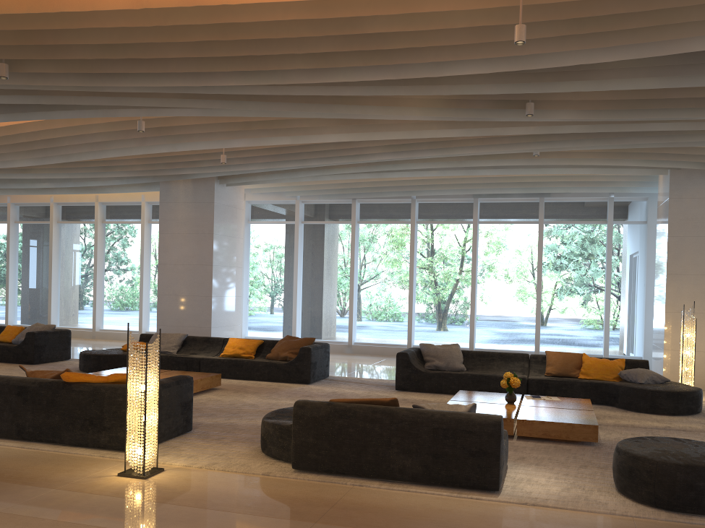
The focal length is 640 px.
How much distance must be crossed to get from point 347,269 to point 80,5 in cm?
949

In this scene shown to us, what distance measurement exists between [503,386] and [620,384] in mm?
2088

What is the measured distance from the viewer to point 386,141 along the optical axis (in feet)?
31.9

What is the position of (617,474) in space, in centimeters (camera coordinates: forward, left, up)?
(466, -199, -158)

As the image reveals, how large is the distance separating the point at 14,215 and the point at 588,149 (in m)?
15.2

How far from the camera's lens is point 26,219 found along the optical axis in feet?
58.0

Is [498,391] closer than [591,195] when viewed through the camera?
Yes

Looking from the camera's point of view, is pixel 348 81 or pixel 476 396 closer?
pixel 348 81

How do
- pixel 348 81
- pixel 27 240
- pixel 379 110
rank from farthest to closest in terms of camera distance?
pixel 27 240, pixel 379 110, pixel 348 81

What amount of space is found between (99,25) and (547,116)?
4716 millimetres

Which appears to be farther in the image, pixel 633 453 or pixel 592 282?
pixel 592 282

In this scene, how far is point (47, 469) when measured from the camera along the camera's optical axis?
5160 mm

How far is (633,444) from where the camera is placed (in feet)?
15.7

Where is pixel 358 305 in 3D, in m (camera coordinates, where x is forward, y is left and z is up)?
(14.73, -0.14, -0.95)

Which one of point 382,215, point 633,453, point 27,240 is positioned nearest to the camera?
point 633,453

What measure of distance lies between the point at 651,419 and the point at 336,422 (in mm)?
4569

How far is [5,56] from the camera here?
21.5 feet

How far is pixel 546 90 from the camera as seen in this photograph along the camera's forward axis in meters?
6.36

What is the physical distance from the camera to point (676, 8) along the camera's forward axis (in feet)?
16.5

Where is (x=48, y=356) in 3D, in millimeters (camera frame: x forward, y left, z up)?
(11562, 5381, -1649)

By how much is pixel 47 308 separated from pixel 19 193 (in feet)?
10.7

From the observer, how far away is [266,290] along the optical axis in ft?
50.7

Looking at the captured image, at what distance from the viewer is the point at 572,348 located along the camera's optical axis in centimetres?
1324
